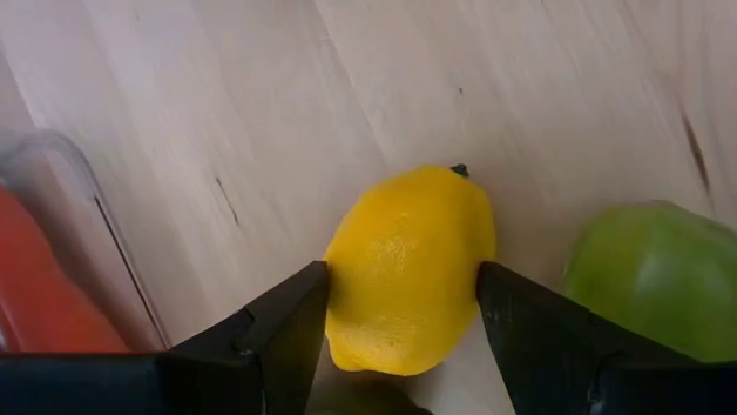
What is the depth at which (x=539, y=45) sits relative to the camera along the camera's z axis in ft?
0.405

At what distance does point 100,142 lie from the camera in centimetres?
15.5

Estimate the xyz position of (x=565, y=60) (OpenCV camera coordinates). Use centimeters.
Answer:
(6.4, -4.8, 12.2)

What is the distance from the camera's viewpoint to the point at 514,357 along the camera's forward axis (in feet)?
0.275

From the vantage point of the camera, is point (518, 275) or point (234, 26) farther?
point (234, 26)

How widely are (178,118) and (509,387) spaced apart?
14.4 cm

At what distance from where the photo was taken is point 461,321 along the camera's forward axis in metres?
0.103

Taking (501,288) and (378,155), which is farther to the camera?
(378,155)

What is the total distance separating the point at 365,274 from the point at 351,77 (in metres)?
0.073

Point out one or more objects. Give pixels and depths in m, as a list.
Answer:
- small yellow toy lemon (408, 267): 0.098 m
- green pear-like fruit (664, 276): 0.084 m
- pale wooden tabletop (346, 100): 0.136 m

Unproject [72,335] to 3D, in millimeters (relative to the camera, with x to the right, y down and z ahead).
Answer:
(-109, 47, 140)

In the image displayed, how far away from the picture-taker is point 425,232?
0.328ft

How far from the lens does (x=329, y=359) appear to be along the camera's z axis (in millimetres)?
141

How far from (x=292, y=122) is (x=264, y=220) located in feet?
0.124

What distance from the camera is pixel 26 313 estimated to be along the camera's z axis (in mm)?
133

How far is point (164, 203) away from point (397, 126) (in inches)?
3.80

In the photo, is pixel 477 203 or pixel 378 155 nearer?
pixel 477 203

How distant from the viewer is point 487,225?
0.112 metres
